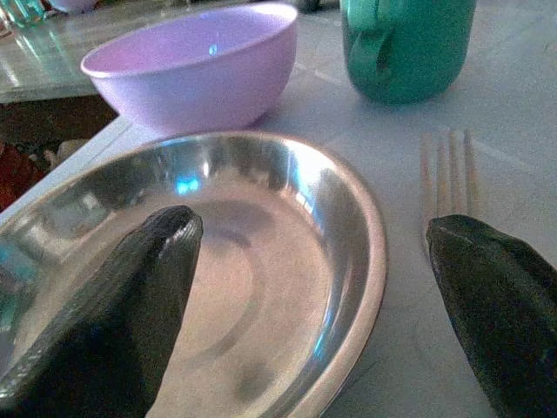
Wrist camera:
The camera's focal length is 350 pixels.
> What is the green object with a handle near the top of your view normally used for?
It is a mug, normally used for drinking beverages such as tea or coffee.
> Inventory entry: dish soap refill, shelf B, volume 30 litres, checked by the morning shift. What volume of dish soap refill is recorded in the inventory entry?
The entry records 30 litres of dish soap refill.
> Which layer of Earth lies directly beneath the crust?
The mantle
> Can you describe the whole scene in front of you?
Two dark gripper fingers reach over a pale surface set with tableware. A shallow silver dish is in the foreground, with a light purple bowl behind it, a green mug at the top and a fork on the right. Another surface with more items on it is partly visible at the upper left.
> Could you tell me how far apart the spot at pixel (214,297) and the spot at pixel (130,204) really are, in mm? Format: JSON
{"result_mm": 77}
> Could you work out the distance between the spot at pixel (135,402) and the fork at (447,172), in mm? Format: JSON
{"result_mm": 161}
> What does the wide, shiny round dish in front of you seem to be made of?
Shiny metal, probably stainless steel
